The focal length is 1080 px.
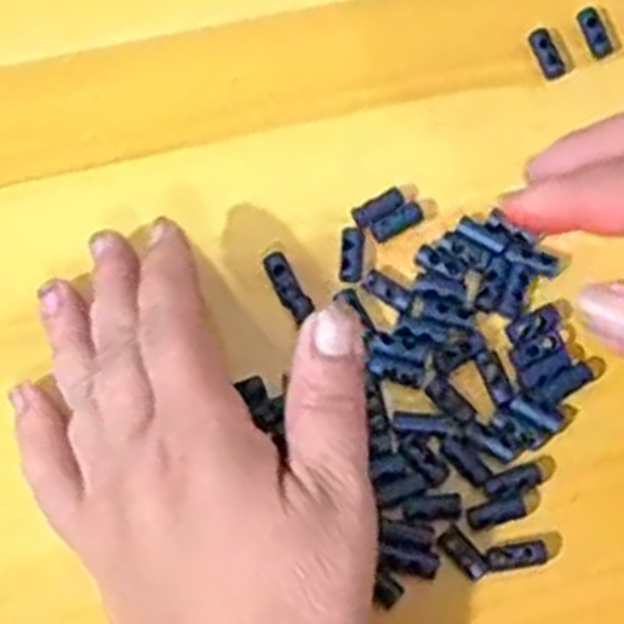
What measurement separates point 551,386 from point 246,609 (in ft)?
0.440

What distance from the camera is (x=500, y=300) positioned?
0.359 m

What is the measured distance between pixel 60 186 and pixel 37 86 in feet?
0.132

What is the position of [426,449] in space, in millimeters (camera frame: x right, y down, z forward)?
(37, 44, 343)

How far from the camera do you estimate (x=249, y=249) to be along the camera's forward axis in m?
0.372

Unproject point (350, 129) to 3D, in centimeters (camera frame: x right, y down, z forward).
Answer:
(1.4, -6.5, 39.0)

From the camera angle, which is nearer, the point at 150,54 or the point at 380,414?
the point at 380,414

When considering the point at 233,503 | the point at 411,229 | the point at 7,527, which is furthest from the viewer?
the point at 411,229

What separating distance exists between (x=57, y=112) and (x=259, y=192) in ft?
0.255

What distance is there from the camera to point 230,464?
288 mm

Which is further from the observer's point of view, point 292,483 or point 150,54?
point 150,54

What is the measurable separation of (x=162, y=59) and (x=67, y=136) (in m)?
0.044

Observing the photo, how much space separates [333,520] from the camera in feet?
0.928

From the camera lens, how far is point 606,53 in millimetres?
395

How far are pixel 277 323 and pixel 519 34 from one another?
0.142 meters

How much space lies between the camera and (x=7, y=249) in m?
0.379

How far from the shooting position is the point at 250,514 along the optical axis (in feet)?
0.919

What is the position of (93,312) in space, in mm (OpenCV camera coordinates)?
(-67, 0, 341)

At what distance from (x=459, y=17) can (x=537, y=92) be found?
41mm

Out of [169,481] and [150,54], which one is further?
[150,54]

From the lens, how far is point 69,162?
38.8 cm

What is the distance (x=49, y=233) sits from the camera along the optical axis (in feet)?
1.246

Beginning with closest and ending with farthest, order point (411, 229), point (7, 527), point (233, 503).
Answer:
1. point (233, 503)
2. point (7, 527)
3. point (411, 229)
